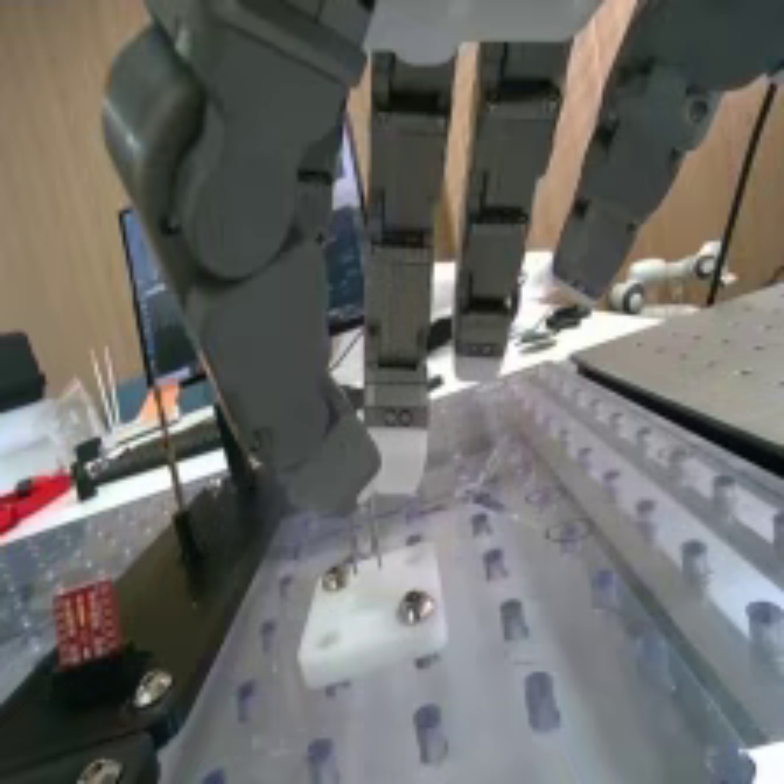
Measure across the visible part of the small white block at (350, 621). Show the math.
Physical span ≈ 3.9 cm
Opposite edges: (302, 635), (440, 597)
Span in the image = √((440 - 302)² + (635 - 597)²) = 143 px
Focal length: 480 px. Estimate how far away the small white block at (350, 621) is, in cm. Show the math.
Depth = focal length · physical span / span in the image = 480 · 3.9 / 143 = 13.1 cm
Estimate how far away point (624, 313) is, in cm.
229.2
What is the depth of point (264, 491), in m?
0.26
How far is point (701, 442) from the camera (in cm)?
17.5
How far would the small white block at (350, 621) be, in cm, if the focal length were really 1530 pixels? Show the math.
Depth = focal length · physical span / span in the image = 1530 · 3.9 / 143 = 41.7 cm
